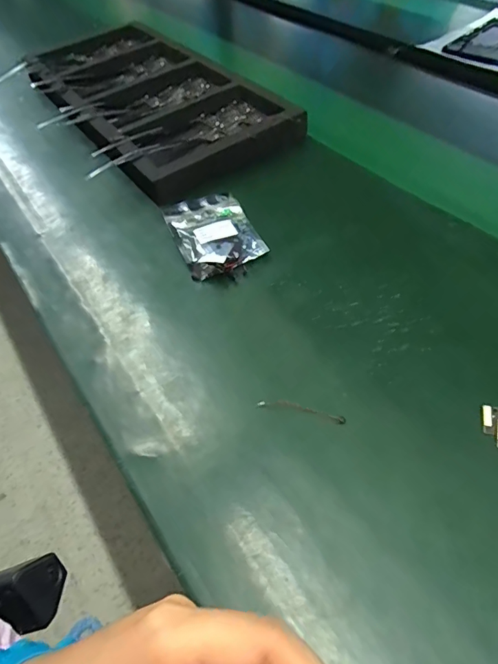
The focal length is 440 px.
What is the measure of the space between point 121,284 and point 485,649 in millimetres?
380

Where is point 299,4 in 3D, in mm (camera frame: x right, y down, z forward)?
(150, -971, 1313)

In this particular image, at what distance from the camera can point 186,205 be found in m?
0.497

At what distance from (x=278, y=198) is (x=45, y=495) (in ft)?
3.016

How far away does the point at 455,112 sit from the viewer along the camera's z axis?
1.526 metres

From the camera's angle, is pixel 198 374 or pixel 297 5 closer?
pixel 198 374

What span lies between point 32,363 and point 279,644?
4.304 feet

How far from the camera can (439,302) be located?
1.275 feet

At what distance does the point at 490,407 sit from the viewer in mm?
316

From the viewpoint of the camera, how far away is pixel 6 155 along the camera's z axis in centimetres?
61.5

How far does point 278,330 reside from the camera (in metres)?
0.379

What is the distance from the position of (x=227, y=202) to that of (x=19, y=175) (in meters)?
0.293

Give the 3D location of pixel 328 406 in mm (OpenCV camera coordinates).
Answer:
(60, 56, 332)

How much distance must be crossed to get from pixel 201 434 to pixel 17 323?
1237mm

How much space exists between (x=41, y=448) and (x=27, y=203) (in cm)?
78.3

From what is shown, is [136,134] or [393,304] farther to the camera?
[136,134]

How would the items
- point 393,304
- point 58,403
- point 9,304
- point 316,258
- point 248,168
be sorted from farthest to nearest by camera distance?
1. point 9,304
2. point 58,403
3. point 248,168
4. point 316,258
5. point 393,304

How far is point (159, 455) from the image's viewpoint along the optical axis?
0.314 m

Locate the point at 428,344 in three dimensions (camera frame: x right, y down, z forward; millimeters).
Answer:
(147, 10, 362)

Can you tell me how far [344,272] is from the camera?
427 mm

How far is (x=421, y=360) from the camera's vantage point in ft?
1.157

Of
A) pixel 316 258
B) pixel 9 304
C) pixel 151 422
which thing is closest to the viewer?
pixel 151 422

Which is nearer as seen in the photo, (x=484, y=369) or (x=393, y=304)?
(x=484, y=369)
